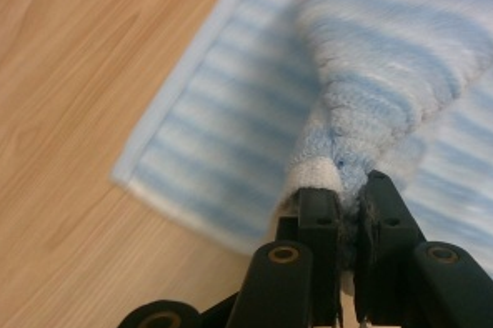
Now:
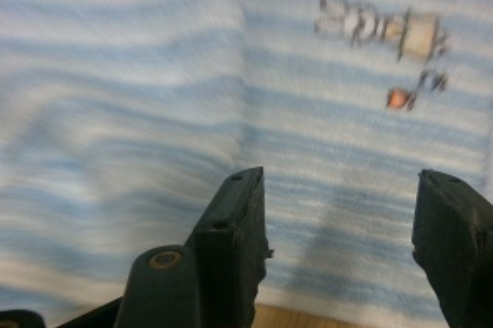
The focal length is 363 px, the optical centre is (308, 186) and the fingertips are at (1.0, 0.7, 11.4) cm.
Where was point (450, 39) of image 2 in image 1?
out of view
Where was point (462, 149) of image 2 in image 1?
out of view
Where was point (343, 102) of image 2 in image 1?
out of view
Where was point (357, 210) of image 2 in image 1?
out of view
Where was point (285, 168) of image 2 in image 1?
[458, 178]
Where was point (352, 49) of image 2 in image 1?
out of view
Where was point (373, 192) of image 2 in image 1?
out of view
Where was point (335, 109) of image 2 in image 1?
out of view
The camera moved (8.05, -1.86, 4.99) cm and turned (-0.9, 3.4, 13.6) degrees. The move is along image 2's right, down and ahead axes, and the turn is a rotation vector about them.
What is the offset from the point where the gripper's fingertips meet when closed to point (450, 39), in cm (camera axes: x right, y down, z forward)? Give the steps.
Match in image 1: out of view, so can't triangulate
Estimated depth: about 17.2 cm
Right of the camera: about 6.8 cm
Down from the camera: about -7.1 cm
From the fingertips = (right, down, depth) - fingertips = (6.8, -7.1, 17.2) - (1.0, 0.7, 11.4) = (5.8, -7.8, 5.8) cm
If I closed now, would that point be between the fingertips? no
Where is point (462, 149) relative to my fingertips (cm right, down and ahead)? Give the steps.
Match in image 1: out of view, so can't triangulate
Estimated depth: about 16.3 cm
Right of the camera = (x - centre x) * depth / focal length = (462 - 308) * 16.3 / 363 = 6.9 cm
Down from the camera = (y - centre y) * depth / focal length = (149 - 186) * 16.3 / 363 = -1.7 cm
From the fingertips = (right, down, depth) - fingertips = (6.9, -1.7, 16.3) - (1.0, 0.7, 11.4) = (5.9, -2.4, 4.9) cm
If I closed now, would that point be between the fingertips? no
